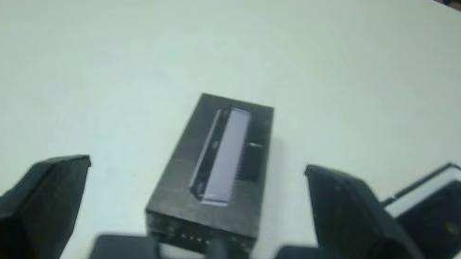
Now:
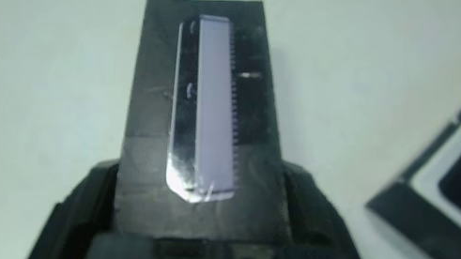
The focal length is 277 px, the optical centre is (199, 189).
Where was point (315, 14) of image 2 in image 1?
[311, 122]
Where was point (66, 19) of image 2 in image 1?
[141, 96]
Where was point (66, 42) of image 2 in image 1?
[139, 110]
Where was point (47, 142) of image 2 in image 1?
[115, 166]
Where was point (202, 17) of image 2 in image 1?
[233, 109]
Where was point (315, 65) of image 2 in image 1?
[308, 152]
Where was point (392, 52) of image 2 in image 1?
[364, 153]
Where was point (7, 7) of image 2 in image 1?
[102, 81]
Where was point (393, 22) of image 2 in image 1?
[367, 135]
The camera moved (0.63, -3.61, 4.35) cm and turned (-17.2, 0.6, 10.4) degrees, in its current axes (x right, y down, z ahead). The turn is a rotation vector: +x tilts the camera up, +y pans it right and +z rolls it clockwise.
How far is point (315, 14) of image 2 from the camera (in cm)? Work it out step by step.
In image 1: (311, 122)
Lens distortion: small
Without the rotation = (311, 122) rotated by (17.2, -0.6, -10.4) degrees = (299, 2)
Disparity in x = 299 - 315 = -16 px
Pixels from centre = 299 - 199 = 100 px
Depth = (focal length * move right - pixels from centre * move ahead) / disparity = (277 * 0.63 - 100 * 4.35) / (-16) = (174.51 - 435) / (-16) = -260.49 / (-16) = 16.3 cm
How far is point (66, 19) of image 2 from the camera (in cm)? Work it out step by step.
In image 1: (141, 96)
Lens distortion: small
Without the rotation = (141, 96) rotated by (17.2, -0.6, -10.4) degrees = (102, 5)
Disparity in x = 102 - 66 = 36 px
Pixels from centre = 102 - 199 = -97 px
Depth = (focal length * move right - pixels from centre * move ahead) / disparity = (277 * 0.63 - (-97) * 4.35) / 36 = (174.51 - (-421.95)) / 36 = 596.46 / 36 = 16.6 cm
